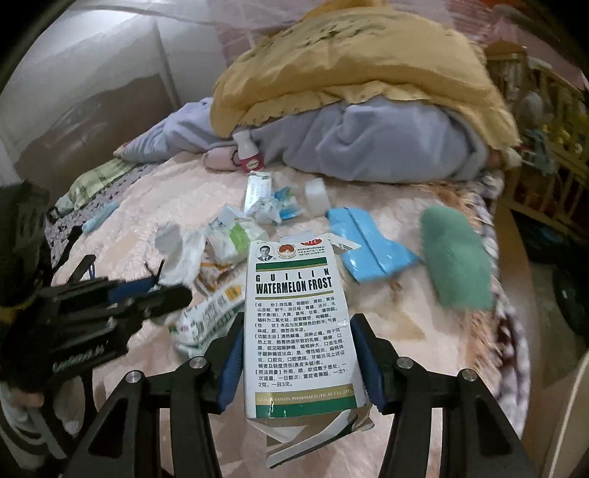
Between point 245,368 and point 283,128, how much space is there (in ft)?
1.354

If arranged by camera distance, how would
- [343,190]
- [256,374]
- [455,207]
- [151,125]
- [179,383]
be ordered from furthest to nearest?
1. [151,125]
2. [343,190]
3. [455,207]
4. [256,374]
5. [179,383]

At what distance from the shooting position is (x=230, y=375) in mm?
71

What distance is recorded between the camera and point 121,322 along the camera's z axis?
0.088m

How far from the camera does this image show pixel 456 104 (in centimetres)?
22.3

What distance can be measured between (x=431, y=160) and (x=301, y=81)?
10.47 inches

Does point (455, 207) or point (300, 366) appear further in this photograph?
point (455, 207)

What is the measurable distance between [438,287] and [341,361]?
0.153 meters

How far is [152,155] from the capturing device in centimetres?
90.4

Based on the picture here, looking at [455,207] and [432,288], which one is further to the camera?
[455,207]

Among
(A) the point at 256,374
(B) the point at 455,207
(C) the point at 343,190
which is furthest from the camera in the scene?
(C) the point at 343,190

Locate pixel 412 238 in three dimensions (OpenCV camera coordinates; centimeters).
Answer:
(14.2, -0.3, 25.1)

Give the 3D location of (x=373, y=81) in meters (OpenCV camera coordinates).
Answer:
(0.120, -0.248, 0.276)

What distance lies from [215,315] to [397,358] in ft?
0.592

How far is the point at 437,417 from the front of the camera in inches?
4.00

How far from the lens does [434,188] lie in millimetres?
292

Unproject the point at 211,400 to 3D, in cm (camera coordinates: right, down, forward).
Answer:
(-2.7, 5.1, 5.6)

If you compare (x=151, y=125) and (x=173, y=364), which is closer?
(x=173, y=364)

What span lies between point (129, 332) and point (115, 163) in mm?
1557

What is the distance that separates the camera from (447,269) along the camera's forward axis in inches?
6.79

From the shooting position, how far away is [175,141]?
2.383 ft

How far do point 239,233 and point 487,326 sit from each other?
1.012ft

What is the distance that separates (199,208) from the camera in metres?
0.453
